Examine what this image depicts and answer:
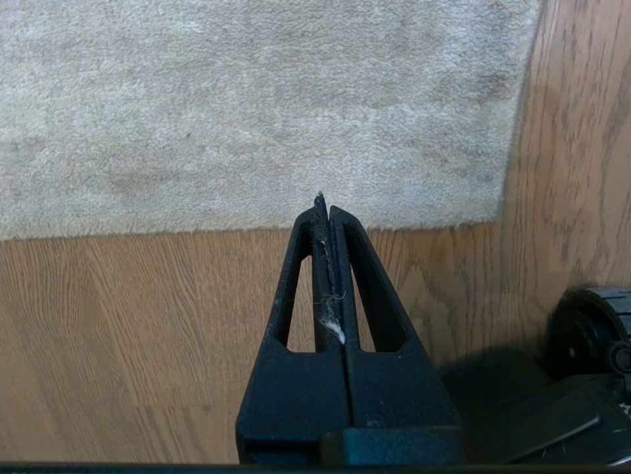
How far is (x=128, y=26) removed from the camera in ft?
1.306

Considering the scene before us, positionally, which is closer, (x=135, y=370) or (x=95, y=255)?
(x=95, y=255)

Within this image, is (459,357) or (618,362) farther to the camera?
(459,357)

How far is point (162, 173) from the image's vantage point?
0.459m

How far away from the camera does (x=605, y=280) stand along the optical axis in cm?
54.2

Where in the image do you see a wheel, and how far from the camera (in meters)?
[624, 322], 0.443 meters

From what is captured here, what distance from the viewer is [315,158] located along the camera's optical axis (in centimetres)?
45.7

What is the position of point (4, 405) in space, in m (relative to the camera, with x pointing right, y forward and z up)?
(-0.475, 0.614, -0.258)

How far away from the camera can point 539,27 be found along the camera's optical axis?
0.421 m

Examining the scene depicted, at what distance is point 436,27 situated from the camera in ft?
1.329

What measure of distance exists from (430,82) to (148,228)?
1.124 ft

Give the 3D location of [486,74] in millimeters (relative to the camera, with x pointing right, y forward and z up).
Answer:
(163, 420, 156)

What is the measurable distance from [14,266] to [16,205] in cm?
9.3

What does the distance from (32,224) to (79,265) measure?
7.2 cm

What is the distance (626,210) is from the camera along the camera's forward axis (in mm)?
503

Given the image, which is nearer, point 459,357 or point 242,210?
point 242,210

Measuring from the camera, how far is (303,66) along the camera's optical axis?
0.419 m

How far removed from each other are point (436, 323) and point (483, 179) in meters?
0.203
